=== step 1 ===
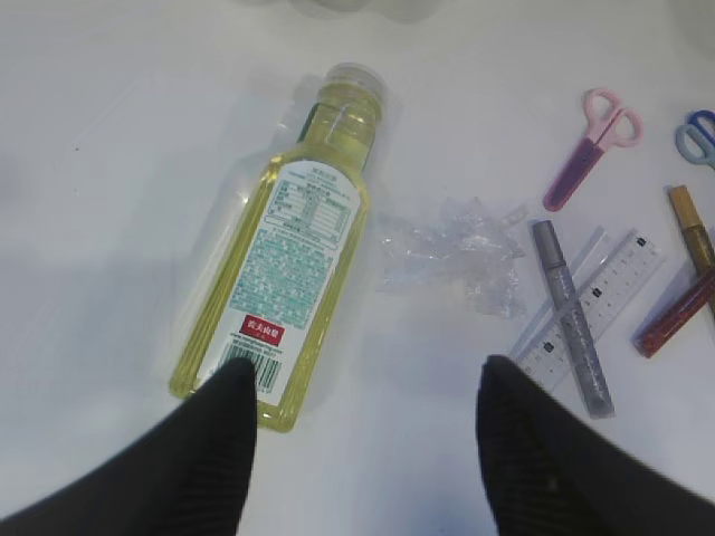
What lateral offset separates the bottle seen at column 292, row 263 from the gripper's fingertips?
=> Estimate: 34 millimetres to the left.
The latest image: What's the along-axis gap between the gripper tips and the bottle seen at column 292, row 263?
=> 138 millimetres or so.
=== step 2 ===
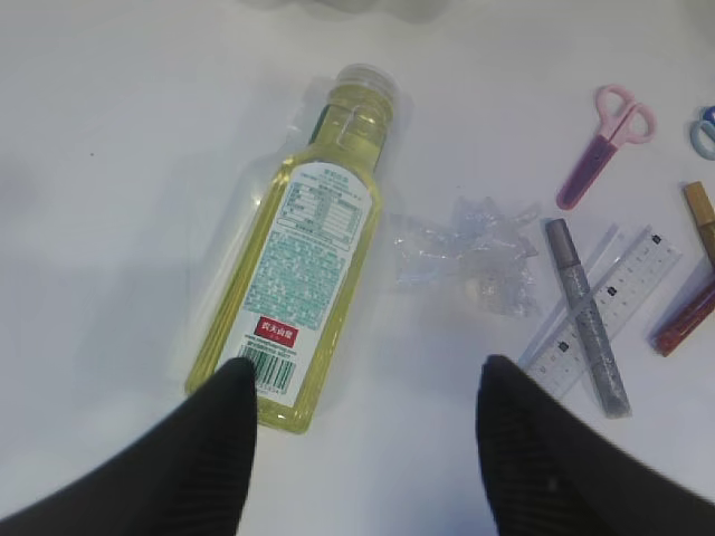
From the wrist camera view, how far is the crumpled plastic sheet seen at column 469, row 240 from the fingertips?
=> That's about 249 millimetres.
